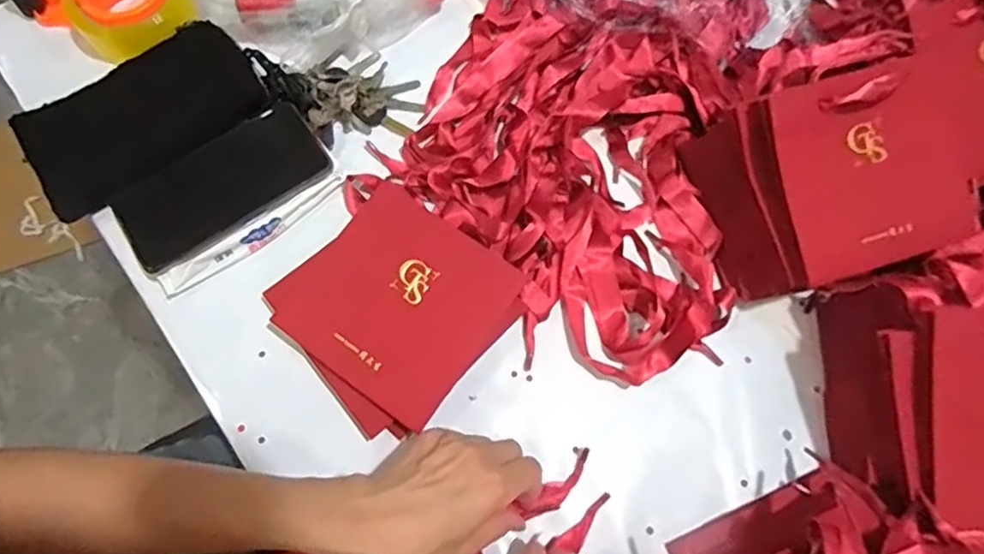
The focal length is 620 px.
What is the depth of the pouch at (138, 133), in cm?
52.7
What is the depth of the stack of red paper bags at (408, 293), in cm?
47.6
